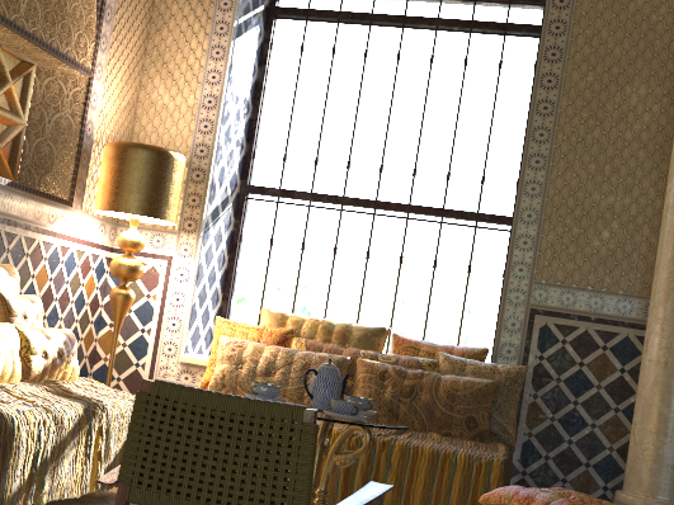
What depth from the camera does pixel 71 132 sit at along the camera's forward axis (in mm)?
9551

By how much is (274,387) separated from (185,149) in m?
4.29

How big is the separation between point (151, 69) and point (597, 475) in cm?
548

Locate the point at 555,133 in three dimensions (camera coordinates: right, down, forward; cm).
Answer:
(186, -102, 992)

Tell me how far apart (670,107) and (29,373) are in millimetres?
5735

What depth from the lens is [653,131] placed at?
32.0 feet

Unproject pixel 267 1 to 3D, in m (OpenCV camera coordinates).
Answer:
(-0.72, -2.56, 11.51)

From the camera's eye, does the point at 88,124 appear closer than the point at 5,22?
No

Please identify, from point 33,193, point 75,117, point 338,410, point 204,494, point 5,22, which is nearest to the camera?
point 204,494

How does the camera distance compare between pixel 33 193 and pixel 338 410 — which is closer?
pixel 338 410

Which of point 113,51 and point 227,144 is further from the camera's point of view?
point 227,144

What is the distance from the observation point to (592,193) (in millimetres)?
9809

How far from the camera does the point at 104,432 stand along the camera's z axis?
7577 millimetres

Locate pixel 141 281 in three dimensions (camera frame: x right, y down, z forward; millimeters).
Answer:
(-1855, 271, 10546)

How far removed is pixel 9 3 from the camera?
818 centimetres

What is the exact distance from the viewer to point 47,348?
25.7 feet

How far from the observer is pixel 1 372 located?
719 cm

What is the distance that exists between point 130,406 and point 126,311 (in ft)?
5.73

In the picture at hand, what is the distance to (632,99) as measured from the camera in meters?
9.83

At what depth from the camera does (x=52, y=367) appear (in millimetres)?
7895

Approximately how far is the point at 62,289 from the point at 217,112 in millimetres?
2262

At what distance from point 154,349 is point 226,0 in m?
3.38

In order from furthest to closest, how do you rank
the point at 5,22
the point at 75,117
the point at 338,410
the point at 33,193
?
the point at 75,117, the point at 33,193, the point at 5,22, the point at 338,410
